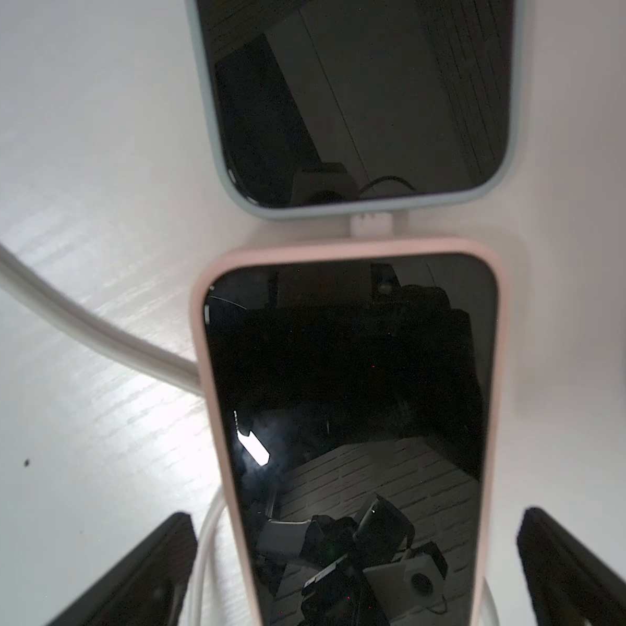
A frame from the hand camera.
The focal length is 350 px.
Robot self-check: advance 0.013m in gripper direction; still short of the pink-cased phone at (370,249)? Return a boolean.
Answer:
true
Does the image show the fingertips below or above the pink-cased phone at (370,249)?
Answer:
below
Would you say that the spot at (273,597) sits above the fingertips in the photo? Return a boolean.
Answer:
false
